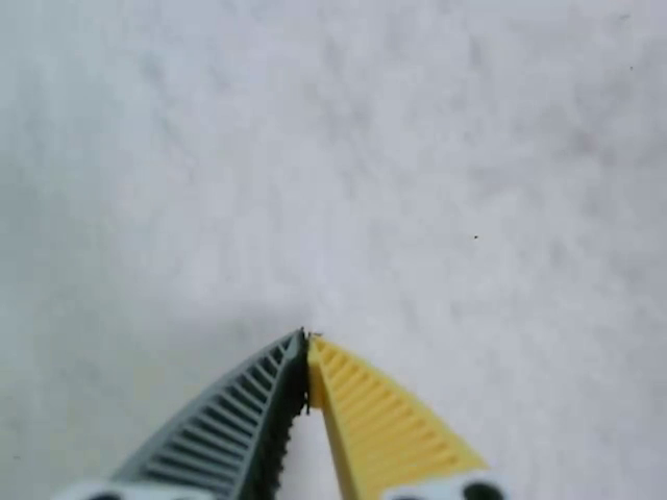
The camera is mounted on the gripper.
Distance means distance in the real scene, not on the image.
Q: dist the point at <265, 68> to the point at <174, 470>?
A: Roughly 118 mm.
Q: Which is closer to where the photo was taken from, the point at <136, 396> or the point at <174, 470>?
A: It looks like the point at <174, 470> is nearer.
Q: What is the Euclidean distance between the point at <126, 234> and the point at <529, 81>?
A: Close to 131 mm.
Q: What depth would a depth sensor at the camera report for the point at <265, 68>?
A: The camera is 150 mm from the point at <265, 68>.
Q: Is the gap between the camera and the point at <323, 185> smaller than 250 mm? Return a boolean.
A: true
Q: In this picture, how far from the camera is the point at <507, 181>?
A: 139 mm.
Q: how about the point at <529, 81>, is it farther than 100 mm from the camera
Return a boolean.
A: true
